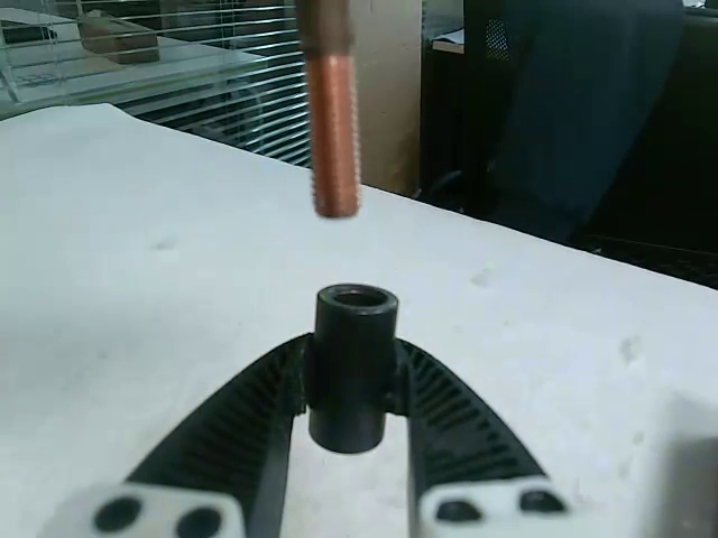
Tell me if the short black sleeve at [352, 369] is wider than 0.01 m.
yep
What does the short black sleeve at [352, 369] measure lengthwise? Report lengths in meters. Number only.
0.043
